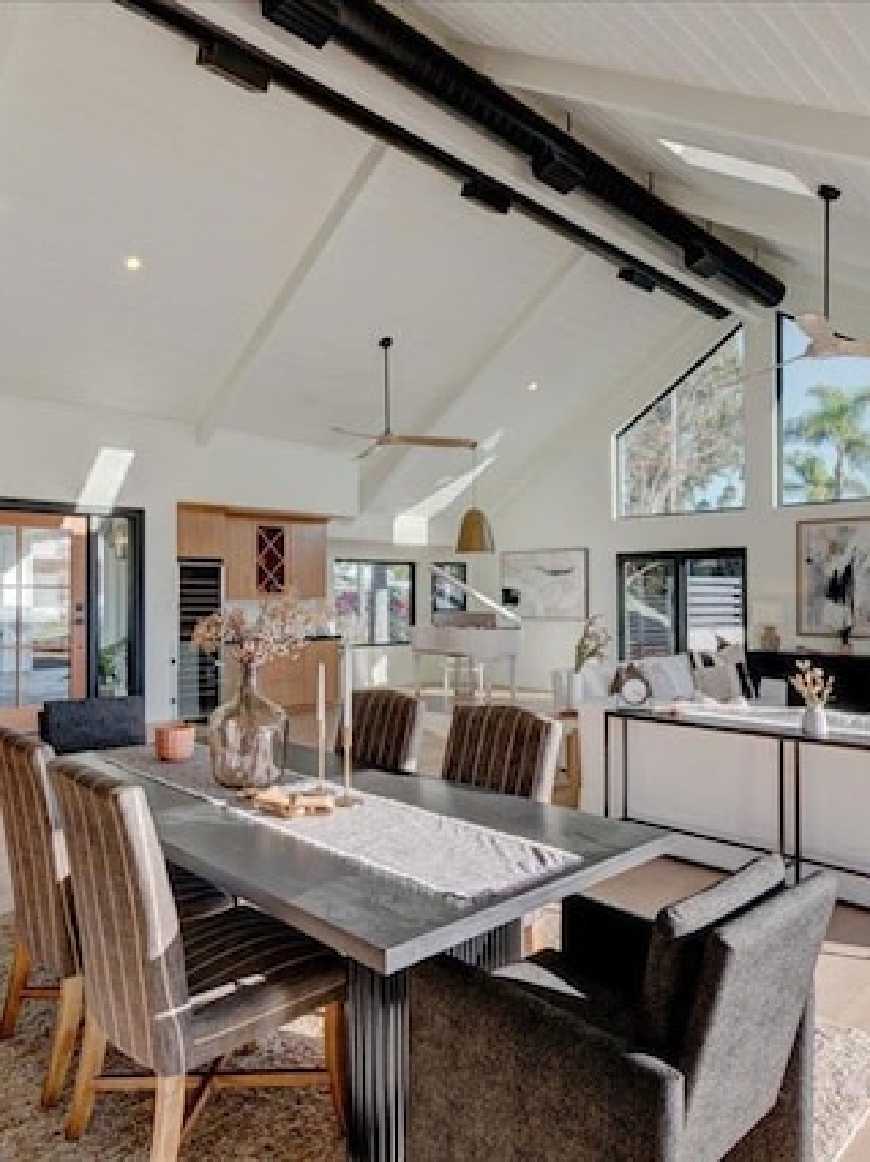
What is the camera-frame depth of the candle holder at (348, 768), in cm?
264.1
